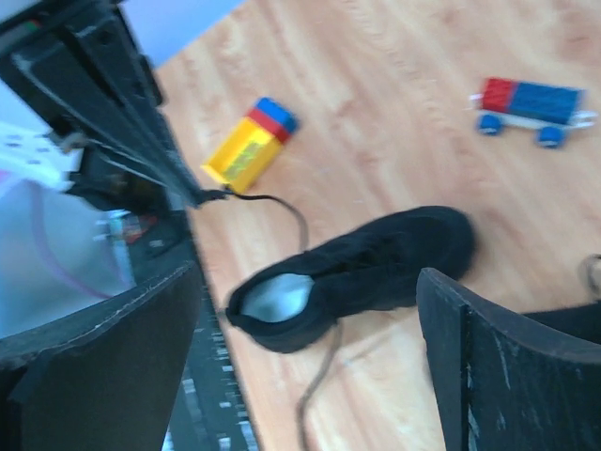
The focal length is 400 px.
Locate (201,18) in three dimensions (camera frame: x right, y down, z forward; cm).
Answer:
(-18.2, -38.3, 75.1)

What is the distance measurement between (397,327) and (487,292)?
104mm

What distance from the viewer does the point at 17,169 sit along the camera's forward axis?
496mm

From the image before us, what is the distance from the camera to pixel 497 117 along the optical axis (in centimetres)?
43.8

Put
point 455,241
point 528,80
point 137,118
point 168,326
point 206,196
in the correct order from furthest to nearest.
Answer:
point 528,80 > point 455,241 > point 206,196 > point 137,118 > point 168,326

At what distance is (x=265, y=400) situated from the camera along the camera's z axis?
0.493 metres

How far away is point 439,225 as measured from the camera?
39.4 centimetres

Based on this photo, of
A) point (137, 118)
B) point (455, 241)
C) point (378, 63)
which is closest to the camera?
point (137, 118)

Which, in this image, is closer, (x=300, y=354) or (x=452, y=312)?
(x=452, y=312)

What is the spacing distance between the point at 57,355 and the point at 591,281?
446 mm

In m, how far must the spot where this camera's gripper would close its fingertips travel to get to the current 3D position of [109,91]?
0.164

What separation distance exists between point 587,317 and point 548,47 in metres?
0.329

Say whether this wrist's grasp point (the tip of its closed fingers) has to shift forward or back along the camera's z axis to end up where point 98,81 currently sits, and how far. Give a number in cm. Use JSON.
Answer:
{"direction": "forward", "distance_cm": 7.6}

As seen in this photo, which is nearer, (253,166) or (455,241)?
(455,241)

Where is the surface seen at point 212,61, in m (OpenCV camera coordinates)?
(-0.151, -0.284, 0.704)

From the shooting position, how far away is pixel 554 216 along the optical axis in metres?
0.405

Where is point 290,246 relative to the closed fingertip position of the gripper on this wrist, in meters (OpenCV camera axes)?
(-0.015, 0.011, 0.386)

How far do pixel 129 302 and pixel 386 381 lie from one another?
0.388m

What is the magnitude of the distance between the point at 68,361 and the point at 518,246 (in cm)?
43.4

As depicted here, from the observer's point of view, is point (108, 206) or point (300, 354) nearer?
point (300, 354)

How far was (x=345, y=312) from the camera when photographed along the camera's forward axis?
406mm

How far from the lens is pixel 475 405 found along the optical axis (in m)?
0.090

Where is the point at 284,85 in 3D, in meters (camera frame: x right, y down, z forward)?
(-0.024, -0.215, 0.619)

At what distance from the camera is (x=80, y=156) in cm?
53.2

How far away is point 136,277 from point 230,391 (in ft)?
0.791

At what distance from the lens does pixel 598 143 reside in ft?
1.326

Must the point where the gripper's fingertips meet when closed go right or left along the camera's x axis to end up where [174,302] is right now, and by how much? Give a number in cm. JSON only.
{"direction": "left", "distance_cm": 4.2}
